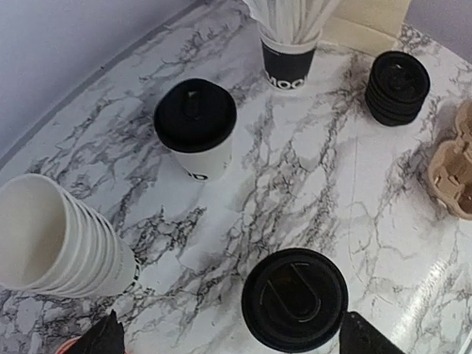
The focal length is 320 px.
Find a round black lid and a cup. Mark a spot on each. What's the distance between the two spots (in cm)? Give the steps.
Round black lid: pixel (401, 76), depth ~ 40.1 cm
Cup: pixel (288, 62), depth ~ 40.6 cm
Gap in the image plane ~ 17.0 cm
Depth gap = 40.6 - 40.1 = 0.5 cm
Distance = sqrt(gap in the image plane**2 + depth gap**2) = sqrt(17.0**2 + 0.5**2) = 17.0 cm
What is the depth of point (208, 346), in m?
0.322
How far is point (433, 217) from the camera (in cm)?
36.5
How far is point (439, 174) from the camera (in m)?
0.389
